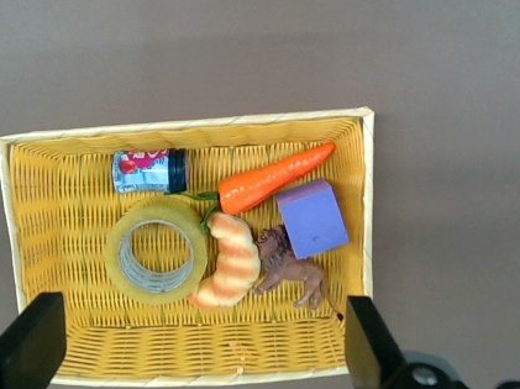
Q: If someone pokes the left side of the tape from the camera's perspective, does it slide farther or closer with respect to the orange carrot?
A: Closer
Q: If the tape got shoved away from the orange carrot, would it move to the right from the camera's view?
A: No
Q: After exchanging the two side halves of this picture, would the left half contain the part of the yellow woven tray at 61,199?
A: No
